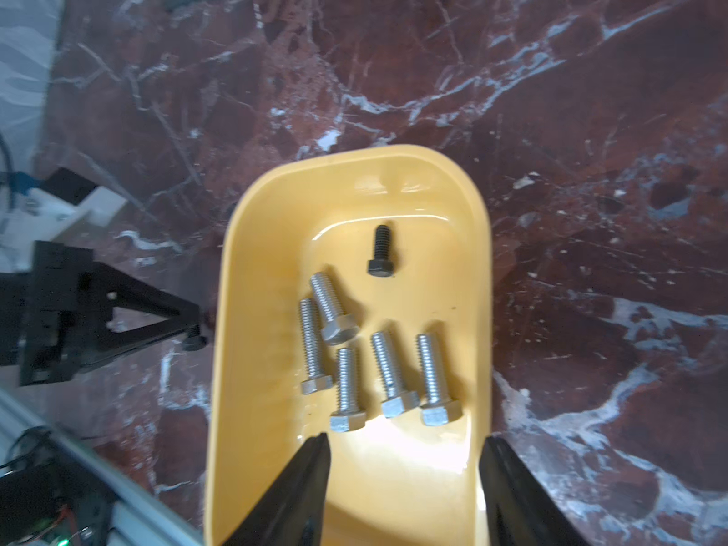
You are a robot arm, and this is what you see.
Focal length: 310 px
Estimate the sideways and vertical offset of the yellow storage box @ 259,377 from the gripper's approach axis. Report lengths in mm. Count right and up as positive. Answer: (-101, -67)
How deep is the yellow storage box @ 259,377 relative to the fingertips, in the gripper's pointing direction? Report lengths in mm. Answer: 98
